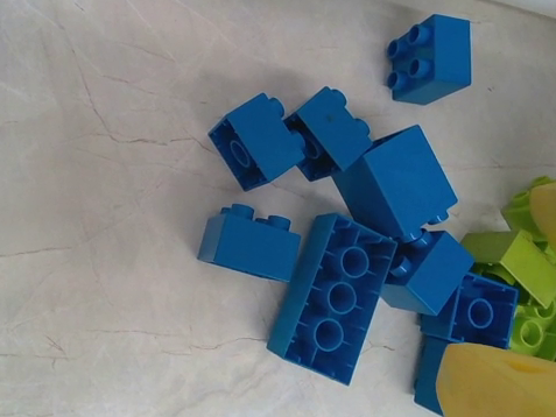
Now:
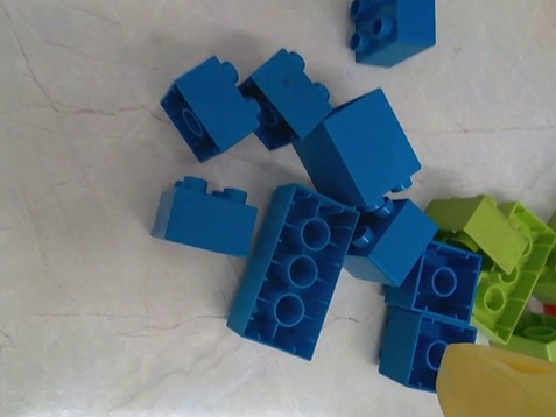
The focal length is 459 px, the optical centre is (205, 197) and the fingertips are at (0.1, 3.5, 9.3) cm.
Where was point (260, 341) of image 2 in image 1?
[300, 364]
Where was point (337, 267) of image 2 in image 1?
[375, 295]
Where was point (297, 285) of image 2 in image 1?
[336, 311]
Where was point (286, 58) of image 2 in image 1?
[329, 95]
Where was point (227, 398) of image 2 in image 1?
out of view
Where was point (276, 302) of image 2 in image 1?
[316, 326]
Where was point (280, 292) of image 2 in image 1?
[320, 317]
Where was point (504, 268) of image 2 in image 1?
[541, 302]
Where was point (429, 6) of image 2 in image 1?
[464, 48]
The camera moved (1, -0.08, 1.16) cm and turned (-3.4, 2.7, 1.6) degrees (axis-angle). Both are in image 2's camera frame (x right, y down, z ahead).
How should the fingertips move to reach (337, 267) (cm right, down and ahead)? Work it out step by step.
In image 1: (375, 295)
Lens distortion: small, but the parallax is too slight for a reliable depth
Estimated depth ≈ 18.7 cm
Right of the camera = (x - centre x) · depth / focal length = (337 - 205) · 18.7 / 459 = 5.4 cm
Down from the camera = (y - centre y) · depth / focal length = (267 - 197) · 18.7 / 459 = 2.9 cm
From the fingertips = (right, down, depth) - fingertips = (5.4, 2.9, 18.7) - (0.1, 3.5, 9.3) = (5.3, -0.6, 9.4) cm
Between the fingers? no
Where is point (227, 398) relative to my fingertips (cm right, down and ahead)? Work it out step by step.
In image 1: out of view, so can't triangulate
Estimated depth ≈ 19.4 cm
Right of the camera = (x - centre x) · depth / focal length = (227 - 205) · 19.4 / 459 = 0.9 cm
Down from the camera = (y - centre y) · depth / focal length = (398 - 197) · 19.4 / 459 = 8.5 cm
From the fingertips = (right, down, depth) - fingertips = (0.9, 8.5, 19.4) - (0.1, 3.5, 9.3) = (0.8, 5.0, 10.1) cm
Between the fingers? no
